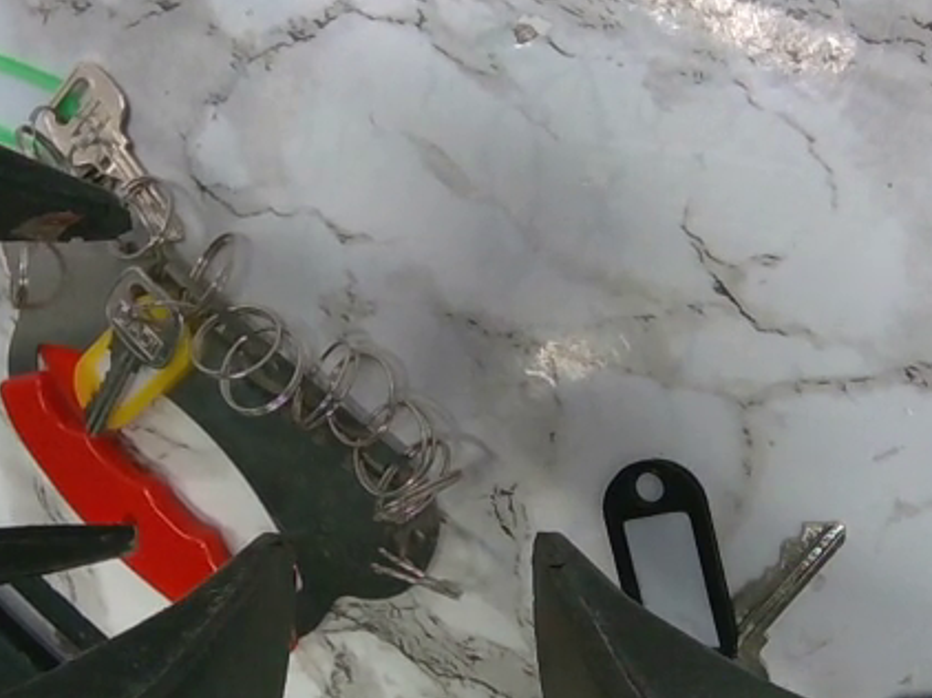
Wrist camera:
Q: Would pulling the loose silver key at (789, 566) toward the green-headed key at (7, 80) mean dragging it to the left in the image?
1) no 2) yes
A: 2
Q: Seen from in front of a backlit sign showing this photo, does the green-headed key at (7, 80) appear to the right or left of the loose silver key at (789, 566)?
1) right 2) left
A: 2
